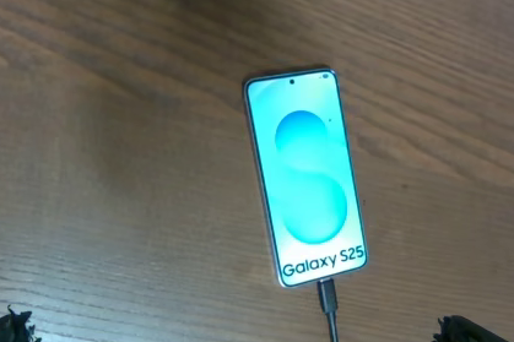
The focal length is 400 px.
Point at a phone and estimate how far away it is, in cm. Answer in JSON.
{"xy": [293, 102], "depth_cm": 27.4}
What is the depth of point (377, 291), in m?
0.30
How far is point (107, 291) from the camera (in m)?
0.25
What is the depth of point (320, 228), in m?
0.28
